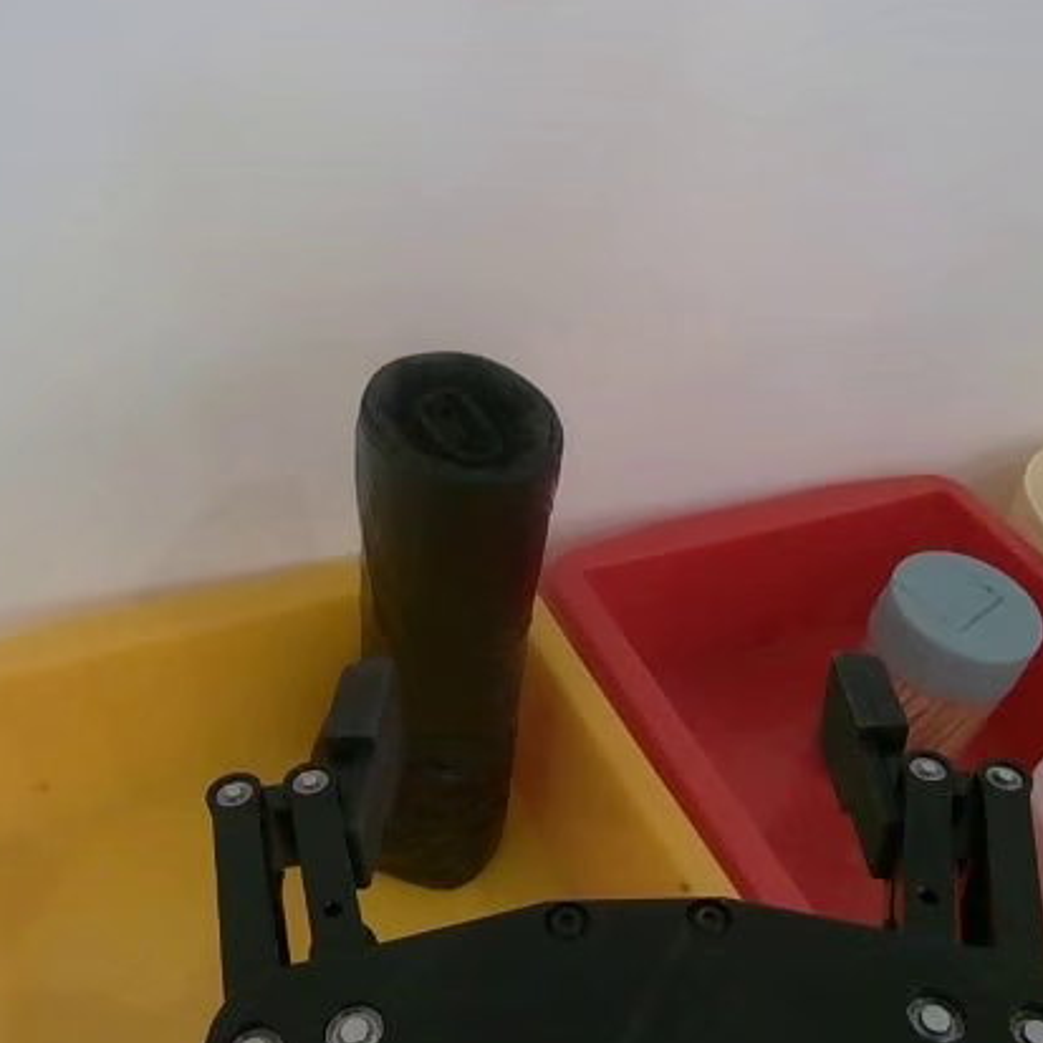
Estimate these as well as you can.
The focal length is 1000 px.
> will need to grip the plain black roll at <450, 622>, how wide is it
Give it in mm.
42mm
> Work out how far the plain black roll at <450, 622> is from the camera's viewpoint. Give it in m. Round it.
0.23m
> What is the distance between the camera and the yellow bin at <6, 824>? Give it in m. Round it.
0.29m
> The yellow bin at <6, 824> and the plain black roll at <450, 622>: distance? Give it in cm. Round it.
16cm
